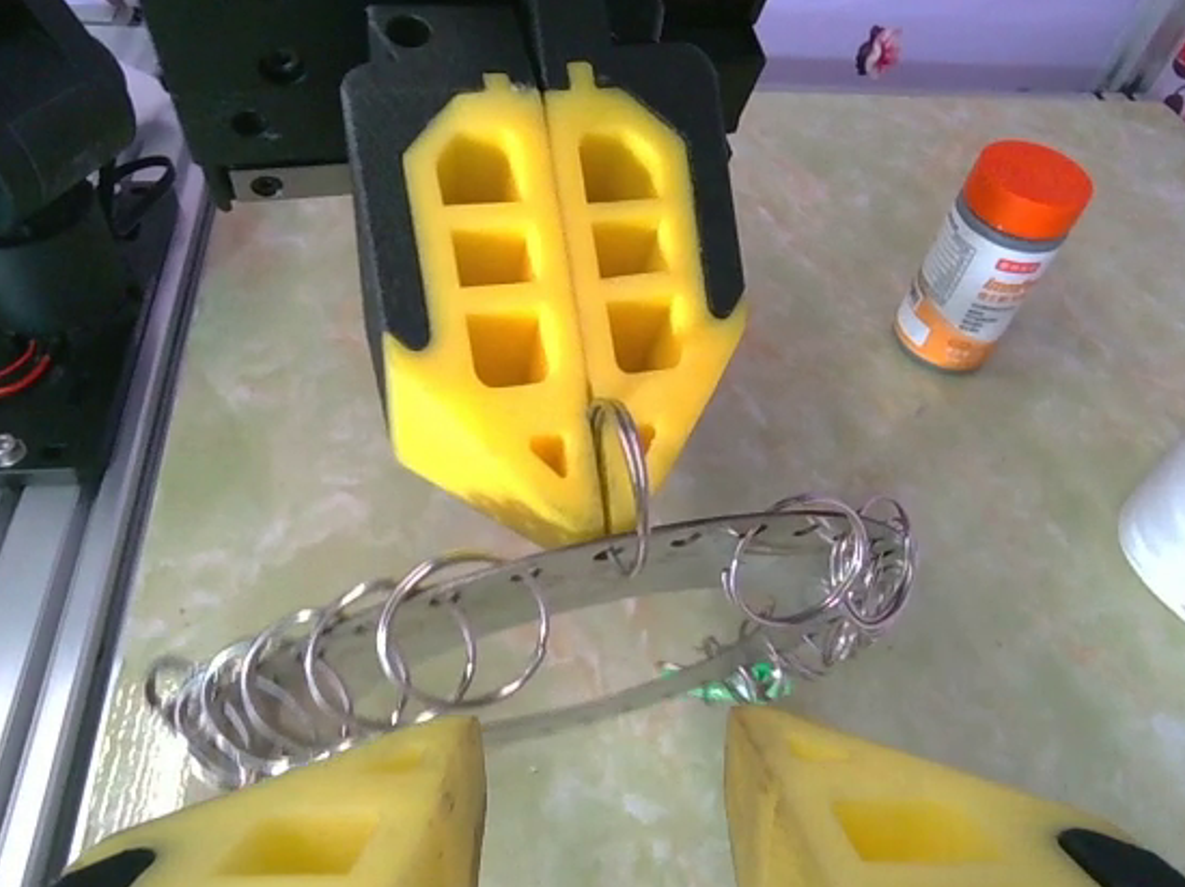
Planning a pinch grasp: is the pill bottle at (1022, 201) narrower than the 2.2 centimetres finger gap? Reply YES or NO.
NO
